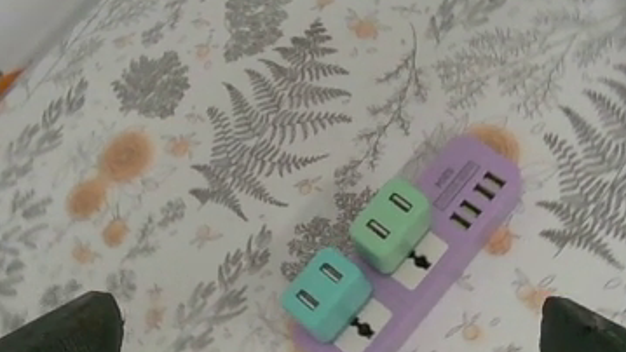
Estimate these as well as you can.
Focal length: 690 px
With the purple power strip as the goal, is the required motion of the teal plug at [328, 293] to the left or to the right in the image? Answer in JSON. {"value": "right"}
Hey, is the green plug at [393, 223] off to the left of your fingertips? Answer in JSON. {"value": false}
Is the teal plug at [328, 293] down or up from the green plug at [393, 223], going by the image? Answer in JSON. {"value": "down"}
